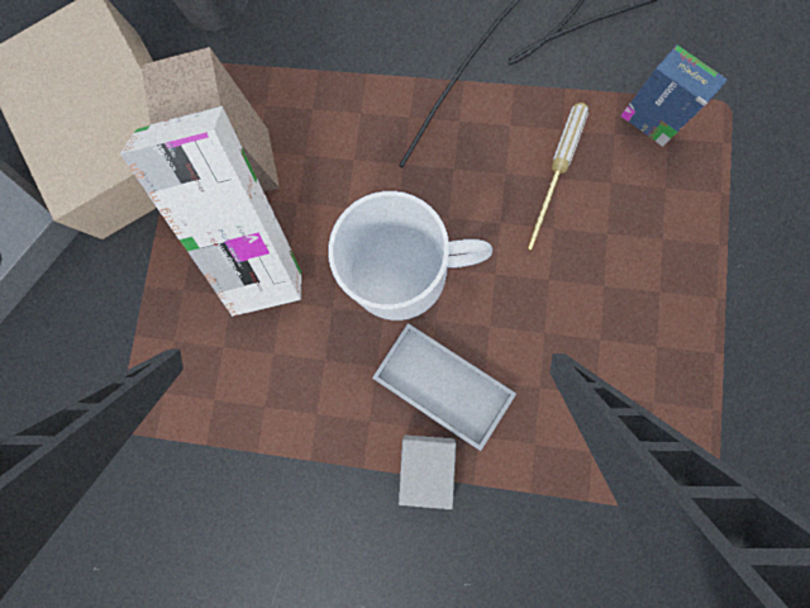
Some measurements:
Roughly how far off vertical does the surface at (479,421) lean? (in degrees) 90
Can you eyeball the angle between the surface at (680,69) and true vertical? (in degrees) 90
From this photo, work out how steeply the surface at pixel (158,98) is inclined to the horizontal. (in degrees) 0
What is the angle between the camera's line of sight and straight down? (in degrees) 9
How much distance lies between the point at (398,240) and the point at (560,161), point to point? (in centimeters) 16.3
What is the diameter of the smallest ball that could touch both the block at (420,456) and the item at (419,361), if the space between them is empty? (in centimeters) 0.5
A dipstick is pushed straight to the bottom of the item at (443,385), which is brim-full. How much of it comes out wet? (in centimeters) 1.0
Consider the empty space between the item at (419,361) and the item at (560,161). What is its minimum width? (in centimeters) 11.5
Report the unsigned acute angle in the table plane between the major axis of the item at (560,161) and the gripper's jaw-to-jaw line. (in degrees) 69
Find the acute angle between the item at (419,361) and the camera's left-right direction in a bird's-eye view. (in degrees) 33
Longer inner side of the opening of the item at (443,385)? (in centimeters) 10.4
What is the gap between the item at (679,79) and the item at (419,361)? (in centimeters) 26.6
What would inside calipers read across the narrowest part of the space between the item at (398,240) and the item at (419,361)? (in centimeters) 0.6
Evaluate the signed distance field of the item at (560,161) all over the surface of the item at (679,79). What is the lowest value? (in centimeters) 3.2
